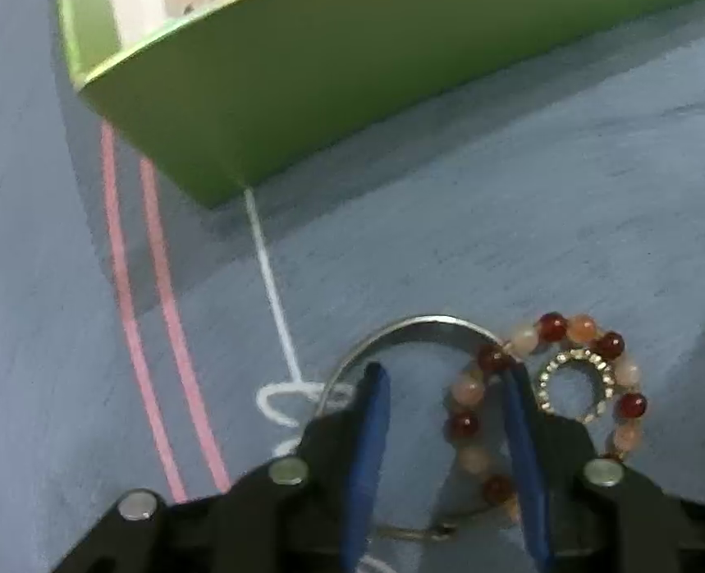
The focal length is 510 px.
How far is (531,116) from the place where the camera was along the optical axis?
0.141 m

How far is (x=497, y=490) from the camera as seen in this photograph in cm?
12.5

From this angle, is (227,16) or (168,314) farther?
(168,314)

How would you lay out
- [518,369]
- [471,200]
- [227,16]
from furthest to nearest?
[471,200] > [518,369] > [227,16]

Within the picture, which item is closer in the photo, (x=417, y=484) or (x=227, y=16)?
(x=227, y=16)

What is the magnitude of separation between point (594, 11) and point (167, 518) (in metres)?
0.171

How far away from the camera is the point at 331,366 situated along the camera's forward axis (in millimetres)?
134

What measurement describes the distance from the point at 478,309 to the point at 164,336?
0.292 feet

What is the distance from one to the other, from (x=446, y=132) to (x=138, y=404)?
0.396 feet

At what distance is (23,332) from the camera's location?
14.1 centimetres

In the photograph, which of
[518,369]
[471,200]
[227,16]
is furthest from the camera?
[471,200]

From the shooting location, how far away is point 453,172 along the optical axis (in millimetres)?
140

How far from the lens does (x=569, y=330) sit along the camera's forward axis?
0.424 feet

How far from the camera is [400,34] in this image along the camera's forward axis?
0.334 feet

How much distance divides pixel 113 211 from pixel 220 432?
0.242ft

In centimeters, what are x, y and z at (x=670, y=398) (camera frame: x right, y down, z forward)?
(9.2, 3.5, 12.5)

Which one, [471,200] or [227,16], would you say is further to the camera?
[471,200]

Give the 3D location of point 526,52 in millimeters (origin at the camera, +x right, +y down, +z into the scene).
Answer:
(52, -73, 138)

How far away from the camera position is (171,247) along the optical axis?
0.466 feet

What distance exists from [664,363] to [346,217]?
0.103 metres

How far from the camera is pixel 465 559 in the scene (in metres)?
0.124

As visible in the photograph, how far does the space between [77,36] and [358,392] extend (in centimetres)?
9.2

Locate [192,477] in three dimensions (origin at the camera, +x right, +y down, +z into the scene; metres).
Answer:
(-0.047, 0.054, 0.132)
